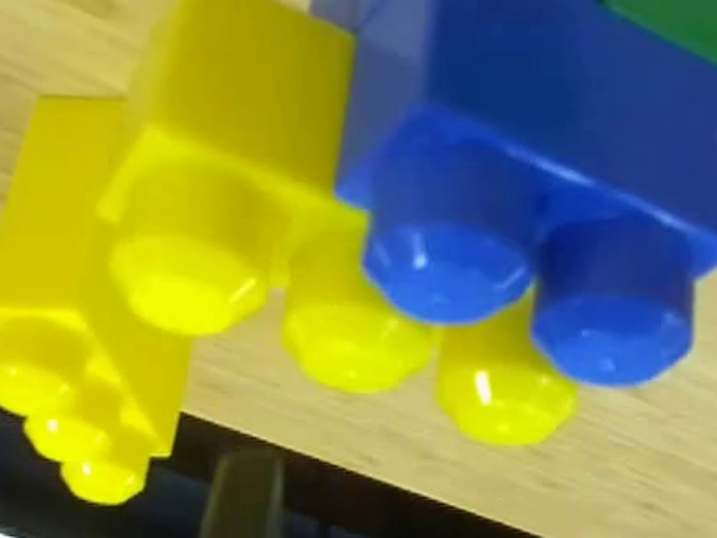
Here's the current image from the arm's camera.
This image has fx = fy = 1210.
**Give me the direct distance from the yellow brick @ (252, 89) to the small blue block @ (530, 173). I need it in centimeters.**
4.7

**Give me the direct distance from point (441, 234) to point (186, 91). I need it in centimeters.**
4.7

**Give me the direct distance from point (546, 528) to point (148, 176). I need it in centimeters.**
45.2

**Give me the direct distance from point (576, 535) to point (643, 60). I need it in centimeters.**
44.2

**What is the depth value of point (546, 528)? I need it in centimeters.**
60.1

